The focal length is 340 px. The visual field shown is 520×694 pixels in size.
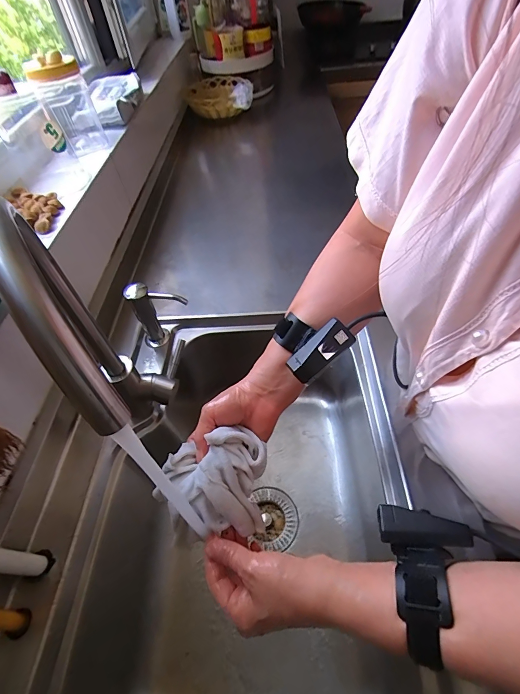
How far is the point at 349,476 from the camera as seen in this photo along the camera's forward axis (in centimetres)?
63.3

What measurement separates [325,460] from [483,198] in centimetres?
54.6

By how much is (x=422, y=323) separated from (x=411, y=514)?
0.546 ft

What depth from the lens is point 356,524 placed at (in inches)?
22.79

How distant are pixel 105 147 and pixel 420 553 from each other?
0.865 metres

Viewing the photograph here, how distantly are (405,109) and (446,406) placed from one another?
22.1 centimetres

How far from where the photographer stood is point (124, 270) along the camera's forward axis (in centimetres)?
67.4

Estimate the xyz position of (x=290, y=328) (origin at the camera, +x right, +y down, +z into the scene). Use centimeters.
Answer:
(3.4, -2.1, 37.3)

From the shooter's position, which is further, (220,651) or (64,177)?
(64,177)

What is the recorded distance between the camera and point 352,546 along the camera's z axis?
1.862 feet

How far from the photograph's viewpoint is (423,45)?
0.228 m

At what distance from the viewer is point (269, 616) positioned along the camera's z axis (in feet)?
0.938

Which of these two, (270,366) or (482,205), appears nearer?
(482,205)

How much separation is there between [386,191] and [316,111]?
129.3 centimetres

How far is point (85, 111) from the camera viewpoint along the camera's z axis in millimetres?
745

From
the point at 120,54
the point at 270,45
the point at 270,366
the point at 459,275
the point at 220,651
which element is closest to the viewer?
the point at 459,275

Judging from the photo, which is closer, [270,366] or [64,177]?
[270,366]

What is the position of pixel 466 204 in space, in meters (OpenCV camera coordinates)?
(0.126, -0.087, 0.208)

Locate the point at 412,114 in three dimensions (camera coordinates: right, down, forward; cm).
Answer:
(10.8, -16.5, 24.2)

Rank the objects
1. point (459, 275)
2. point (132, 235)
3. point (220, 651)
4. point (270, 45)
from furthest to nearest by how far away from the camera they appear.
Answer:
point (270, 45)
point (132, 235)
point (220, 651)
point (459, 275)

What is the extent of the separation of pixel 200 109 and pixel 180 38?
0.409m

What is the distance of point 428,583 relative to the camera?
248mm

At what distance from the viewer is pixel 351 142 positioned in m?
0.336
